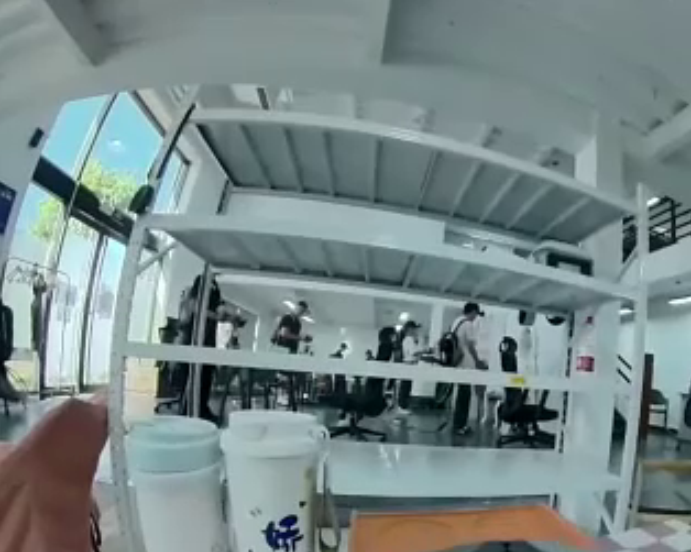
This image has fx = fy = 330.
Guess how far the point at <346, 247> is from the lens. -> 4.1 feet
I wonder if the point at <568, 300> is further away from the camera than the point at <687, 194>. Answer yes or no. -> no
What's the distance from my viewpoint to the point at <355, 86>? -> 6.5 feet
